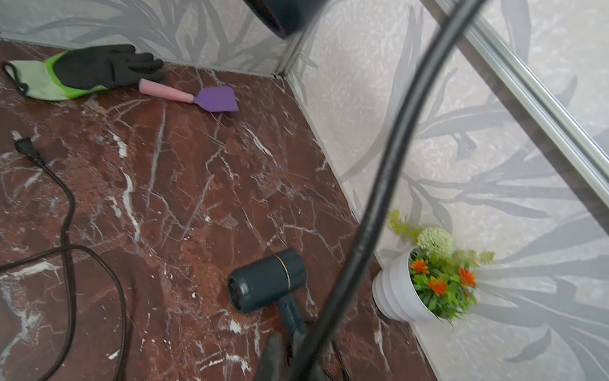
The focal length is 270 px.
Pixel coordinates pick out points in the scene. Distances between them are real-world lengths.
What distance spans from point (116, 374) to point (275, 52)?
0.787 m

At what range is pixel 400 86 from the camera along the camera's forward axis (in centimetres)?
59.2

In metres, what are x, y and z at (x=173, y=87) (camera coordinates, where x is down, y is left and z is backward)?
(-0.209, 0.287, -0.561)

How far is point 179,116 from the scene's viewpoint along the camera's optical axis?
0.534 m

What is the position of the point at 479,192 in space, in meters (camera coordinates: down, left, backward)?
(0.004, -0.314, -0.511)

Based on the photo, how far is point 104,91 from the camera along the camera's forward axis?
470 millimetres

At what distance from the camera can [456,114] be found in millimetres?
523

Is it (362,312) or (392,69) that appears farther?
(392,69)

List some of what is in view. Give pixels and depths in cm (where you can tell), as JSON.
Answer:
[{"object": "green-black glove", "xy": [85, 69], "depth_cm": 44.8}, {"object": "cord", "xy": [387, 177]}, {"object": "smaller teal dryer", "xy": [267, 279], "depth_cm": 40.3}]

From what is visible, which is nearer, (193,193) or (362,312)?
(193,193)

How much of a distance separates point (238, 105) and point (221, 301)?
1.392ft

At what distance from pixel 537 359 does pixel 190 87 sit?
814mm

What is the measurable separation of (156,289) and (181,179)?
0.183 m

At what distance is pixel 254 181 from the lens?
557mm

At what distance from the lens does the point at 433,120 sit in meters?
0.554

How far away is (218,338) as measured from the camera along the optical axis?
382 millimetres

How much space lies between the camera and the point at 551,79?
1.398ft
